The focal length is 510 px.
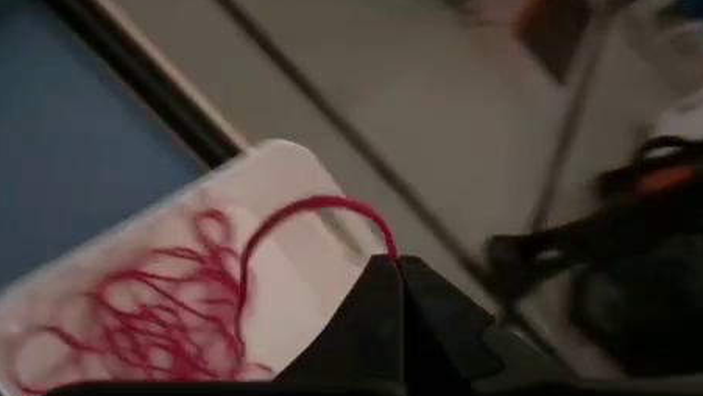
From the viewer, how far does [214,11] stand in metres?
1.56

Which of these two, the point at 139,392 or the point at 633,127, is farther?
the point at 633,127

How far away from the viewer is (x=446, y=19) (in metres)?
2.38

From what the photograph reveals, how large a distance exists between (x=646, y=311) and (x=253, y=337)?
1.93m

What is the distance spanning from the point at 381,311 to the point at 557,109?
2.91 meters

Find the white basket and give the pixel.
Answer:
(128, 226)

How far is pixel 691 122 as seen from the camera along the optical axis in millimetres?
3068

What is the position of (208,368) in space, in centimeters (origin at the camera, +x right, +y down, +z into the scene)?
(-8.6, 10.2, 30.3)

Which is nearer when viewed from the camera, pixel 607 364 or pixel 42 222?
pixel 42 222

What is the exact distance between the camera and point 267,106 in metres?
1.54

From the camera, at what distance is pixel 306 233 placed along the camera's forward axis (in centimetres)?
34.3

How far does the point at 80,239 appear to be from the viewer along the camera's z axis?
0.964 feet

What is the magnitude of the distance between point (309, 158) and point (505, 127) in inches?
85.42

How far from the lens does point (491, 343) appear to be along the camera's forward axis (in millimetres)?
68

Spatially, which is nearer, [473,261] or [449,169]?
[473,261]

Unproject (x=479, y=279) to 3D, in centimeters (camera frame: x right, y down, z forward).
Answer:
(45.5, 29.1, 181.1)

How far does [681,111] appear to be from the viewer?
3167 millimetres

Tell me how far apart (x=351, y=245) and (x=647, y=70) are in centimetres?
443.5
